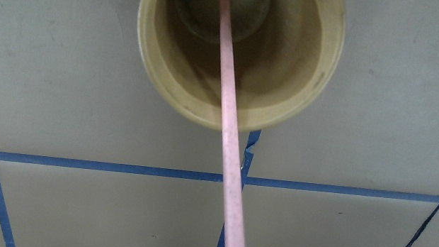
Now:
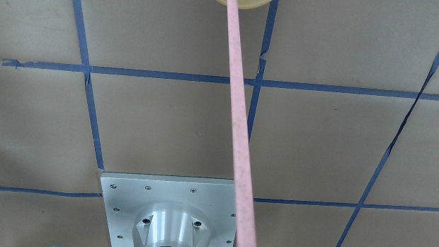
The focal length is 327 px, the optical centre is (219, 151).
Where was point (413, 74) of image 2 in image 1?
out of view
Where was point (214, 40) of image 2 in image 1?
[181, 127]
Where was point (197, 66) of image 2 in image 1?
[155, 157]
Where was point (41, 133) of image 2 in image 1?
out of view
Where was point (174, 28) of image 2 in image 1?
[122, 109]
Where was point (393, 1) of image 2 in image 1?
[428, 90]
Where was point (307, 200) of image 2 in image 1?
out of view
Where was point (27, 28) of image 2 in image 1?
out of view
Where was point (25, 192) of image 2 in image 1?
out of view
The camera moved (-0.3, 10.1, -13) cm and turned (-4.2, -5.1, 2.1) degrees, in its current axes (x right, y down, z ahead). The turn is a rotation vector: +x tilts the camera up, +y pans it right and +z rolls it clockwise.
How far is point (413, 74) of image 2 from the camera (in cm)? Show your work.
Same point in image 1: out of view, so can't triangulate
Estimated depth ≈ 45.9 cm
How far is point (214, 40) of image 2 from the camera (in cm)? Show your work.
Same point in image 1: (181, 127)
Lens distortion: small
Corrected for the turn = (181, 127) rotated by (4.2, 5.1, -2.1) degrees = (209, 104)
Parallax in y = 104 − 40 = 64 px
Pixels from centre = 104 − 151 = -47 px
Depth = (focal length × move down − pixels from centre × move ahead) / parallax = (327 × 10.1 − (-47) × (-13)) / 64 = (3302.7 − 611) / 64 = 2691.7 / 64 = 42.1 cm
